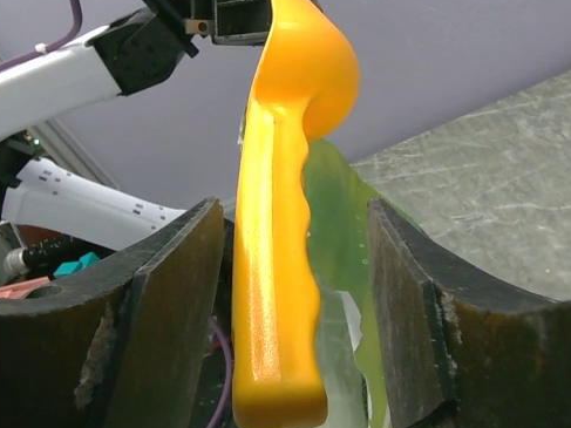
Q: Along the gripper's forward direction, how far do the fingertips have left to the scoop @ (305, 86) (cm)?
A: 5.0 cm
